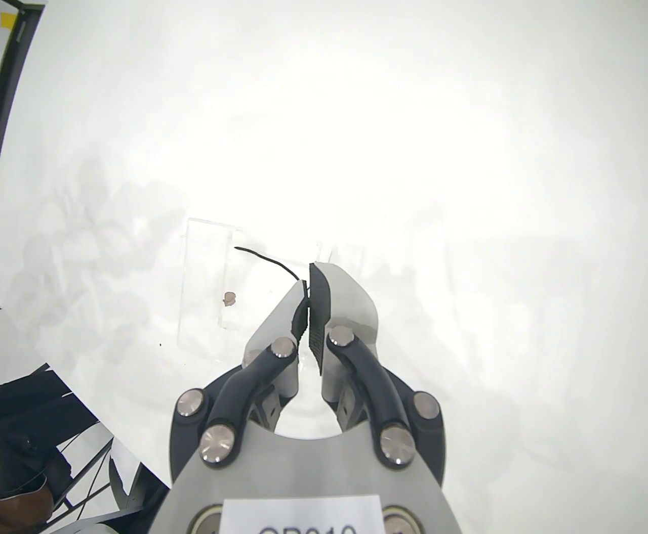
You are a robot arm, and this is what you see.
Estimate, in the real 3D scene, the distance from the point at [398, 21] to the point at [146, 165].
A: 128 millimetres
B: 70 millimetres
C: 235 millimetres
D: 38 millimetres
C: 235 millimetres
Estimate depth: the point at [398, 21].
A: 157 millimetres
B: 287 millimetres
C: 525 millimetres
A: 157 millimetres
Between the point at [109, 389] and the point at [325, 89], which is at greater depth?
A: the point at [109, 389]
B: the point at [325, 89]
A: the point at [109, 389]
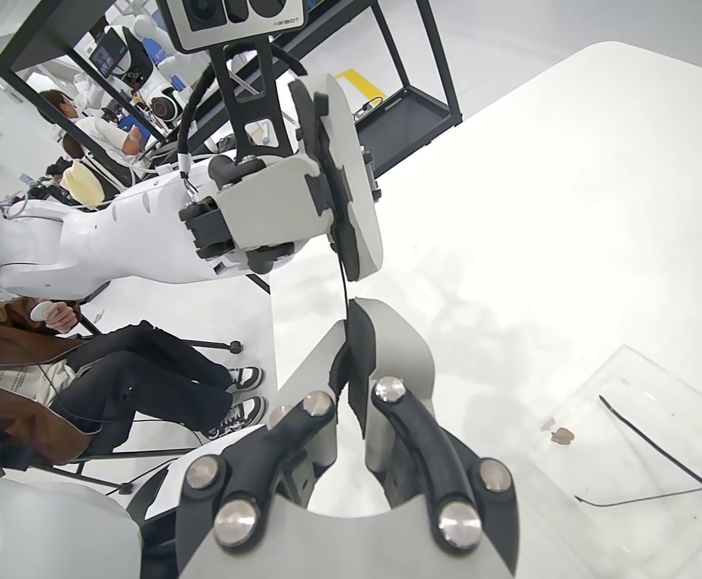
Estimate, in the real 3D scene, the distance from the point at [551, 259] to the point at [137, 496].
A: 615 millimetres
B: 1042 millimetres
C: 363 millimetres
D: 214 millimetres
B: 1042 millimetres
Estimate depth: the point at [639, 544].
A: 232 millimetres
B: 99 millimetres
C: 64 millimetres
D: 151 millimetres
D: 151 millimetres
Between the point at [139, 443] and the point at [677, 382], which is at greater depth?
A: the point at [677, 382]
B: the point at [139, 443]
B: the point at [139, 443]
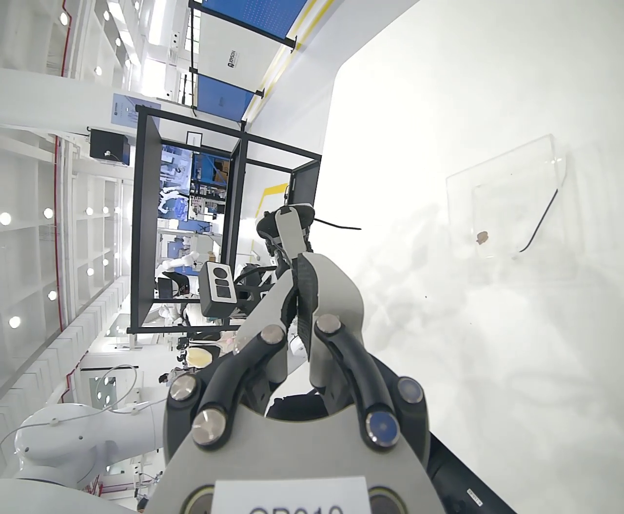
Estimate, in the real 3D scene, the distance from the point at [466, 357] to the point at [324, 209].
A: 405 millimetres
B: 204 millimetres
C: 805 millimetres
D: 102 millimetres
A: 405 millimetres
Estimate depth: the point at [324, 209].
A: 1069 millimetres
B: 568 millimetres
B: 568 millimetres
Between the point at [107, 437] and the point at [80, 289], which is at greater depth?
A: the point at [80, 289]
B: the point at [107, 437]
A: the point at [80, 289]
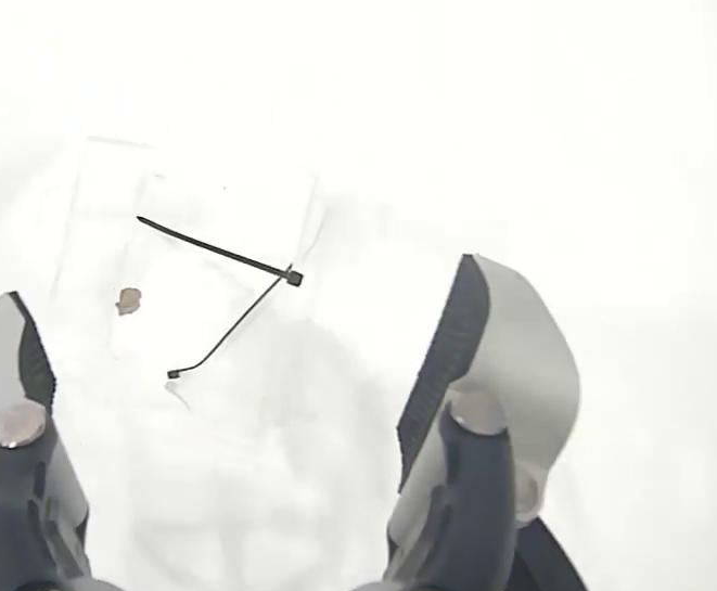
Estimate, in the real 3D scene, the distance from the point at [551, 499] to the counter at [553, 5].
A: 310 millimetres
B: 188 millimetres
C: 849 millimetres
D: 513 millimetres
B: 188 millimetres
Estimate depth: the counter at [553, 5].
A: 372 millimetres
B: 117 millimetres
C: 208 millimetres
C: 208 millimetres
